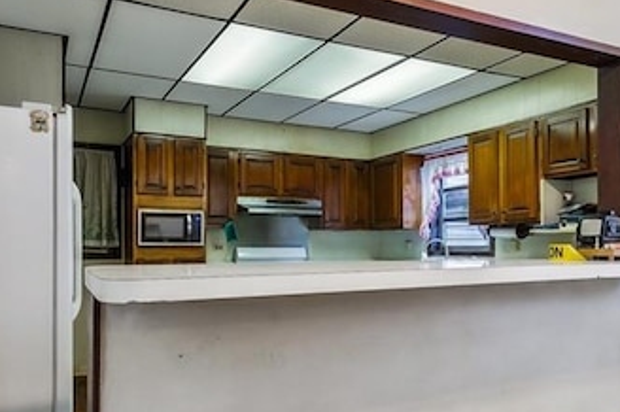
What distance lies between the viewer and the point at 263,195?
584 centimetres

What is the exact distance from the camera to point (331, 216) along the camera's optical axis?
6276 millimetres

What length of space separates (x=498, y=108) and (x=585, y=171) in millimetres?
1117

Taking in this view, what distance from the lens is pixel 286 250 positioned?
19.9 feet

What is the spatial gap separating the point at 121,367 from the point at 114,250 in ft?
12.9

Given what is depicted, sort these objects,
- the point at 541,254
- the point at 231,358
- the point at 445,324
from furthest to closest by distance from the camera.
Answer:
the point at 541,254 → the point at 445,324 → the point at 231,358

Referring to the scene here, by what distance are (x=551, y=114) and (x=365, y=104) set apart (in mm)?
1702

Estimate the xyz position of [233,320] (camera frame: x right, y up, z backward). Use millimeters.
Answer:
(-258, -395, -1956)

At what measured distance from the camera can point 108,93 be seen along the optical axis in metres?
4.98

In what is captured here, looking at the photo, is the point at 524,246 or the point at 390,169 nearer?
the point at 524,246

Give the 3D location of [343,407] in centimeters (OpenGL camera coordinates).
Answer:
(13, -76, -211)

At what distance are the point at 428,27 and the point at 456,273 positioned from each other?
115 centimetres

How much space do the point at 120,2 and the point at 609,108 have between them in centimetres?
264

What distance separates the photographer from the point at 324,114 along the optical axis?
5.65m

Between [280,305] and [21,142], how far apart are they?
142 cm

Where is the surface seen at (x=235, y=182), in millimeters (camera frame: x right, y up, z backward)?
(-722, 211, -5749)

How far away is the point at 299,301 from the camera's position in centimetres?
208

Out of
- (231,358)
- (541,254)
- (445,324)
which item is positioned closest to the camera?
(231,358)

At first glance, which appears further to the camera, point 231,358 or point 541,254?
point 541,254

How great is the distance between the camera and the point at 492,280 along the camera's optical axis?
6.70ft

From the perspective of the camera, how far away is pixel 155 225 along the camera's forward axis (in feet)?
16.4

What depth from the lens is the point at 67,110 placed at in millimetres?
2713
